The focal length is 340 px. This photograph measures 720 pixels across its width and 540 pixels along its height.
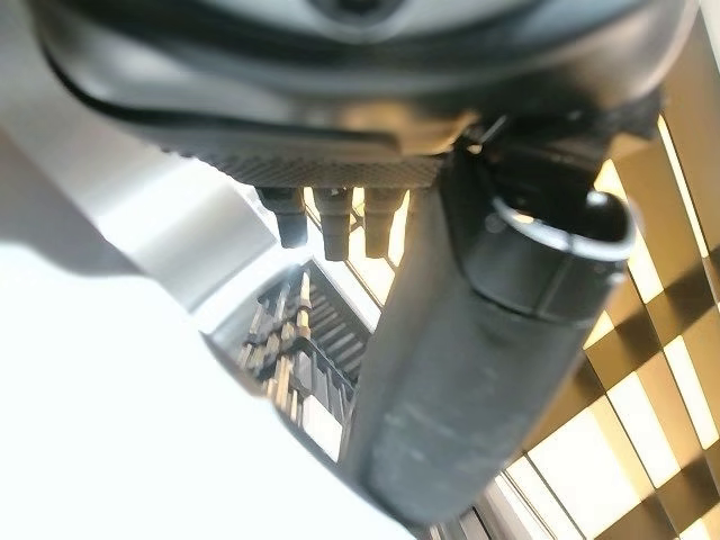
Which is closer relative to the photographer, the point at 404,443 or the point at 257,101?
the point at 257,101

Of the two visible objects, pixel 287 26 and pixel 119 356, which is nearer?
pixel 287 26

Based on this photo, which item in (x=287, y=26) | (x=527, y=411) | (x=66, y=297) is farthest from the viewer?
(x=66, y=297)

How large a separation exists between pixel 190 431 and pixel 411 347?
53 mm

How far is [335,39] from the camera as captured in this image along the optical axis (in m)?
0.04

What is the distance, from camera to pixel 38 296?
0.304ft

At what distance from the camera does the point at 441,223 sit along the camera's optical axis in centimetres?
5.7

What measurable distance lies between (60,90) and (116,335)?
412 millimetres

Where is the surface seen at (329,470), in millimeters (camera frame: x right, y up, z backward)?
(-10, -44, -80)

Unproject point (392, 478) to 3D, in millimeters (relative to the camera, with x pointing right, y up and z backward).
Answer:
(4, -45, -79)

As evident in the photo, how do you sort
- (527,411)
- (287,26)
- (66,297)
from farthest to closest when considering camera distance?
(66,297), (527,411), (287,26)

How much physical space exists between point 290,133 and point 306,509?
7.4cm

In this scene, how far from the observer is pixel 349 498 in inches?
2.75

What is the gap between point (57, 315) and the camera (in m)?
0.09

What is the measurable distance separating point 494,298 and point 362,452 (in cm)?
5.1

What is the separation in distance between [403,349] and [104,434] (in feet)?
0.18

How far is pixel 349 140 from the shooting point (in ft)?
0.20

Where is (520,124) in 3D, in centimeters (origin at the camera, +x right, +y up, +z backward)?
(2.3, 2.5, -5.4)

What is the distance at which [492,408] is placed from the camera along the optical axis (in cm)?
6.5

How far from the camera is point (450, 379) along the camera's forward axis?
6.4cm

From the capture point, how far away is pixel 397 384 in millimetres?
71

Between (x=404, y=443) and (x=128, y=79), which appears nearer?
(x=128, y=79)
